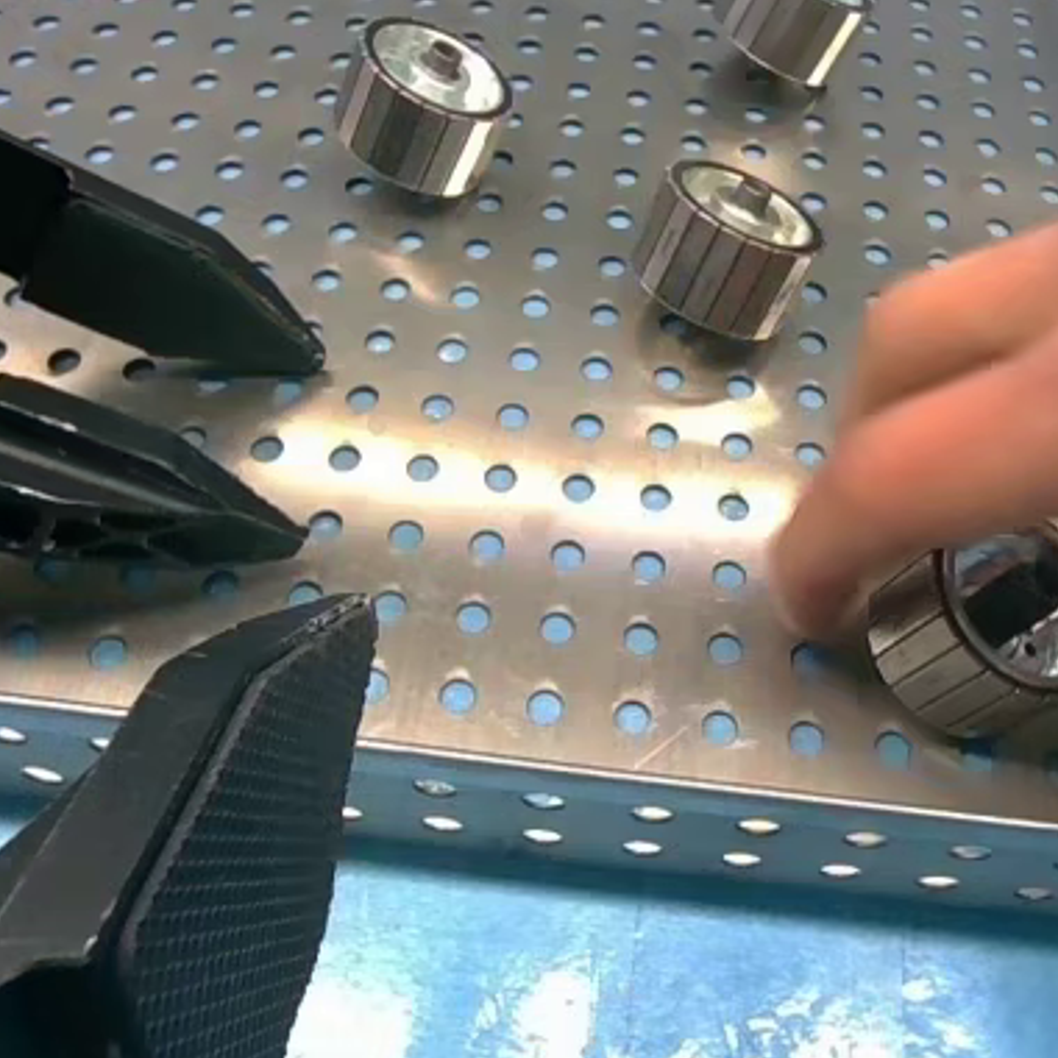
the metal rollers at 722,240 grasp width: 0.03 m.
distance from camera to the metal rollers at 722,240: 0.22 m.
